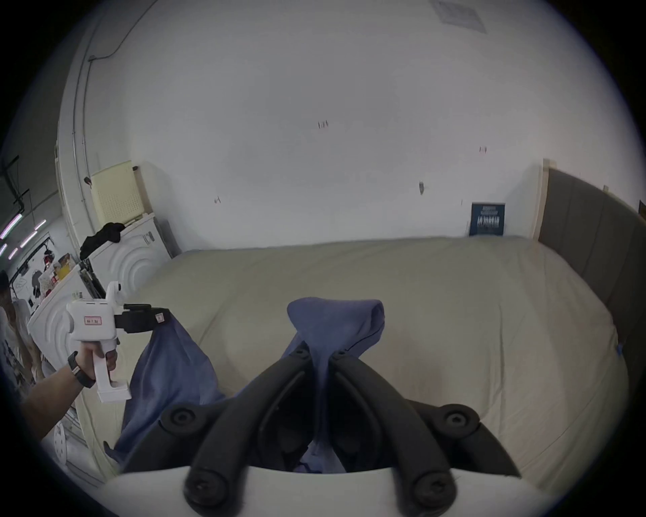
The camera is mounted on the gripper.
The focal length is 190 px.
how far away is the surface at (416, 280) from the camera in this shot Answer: 0.469m
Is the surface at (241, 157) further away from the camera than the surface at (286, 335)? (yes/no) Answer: yes
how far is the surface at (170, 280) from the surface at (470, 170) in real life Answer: 1.416m
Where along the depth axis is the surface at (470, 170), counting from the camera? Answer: 0.533m
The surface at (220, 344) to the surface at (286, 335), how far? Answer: 0.176m
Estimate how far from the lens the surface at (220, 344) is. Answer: 0.396m
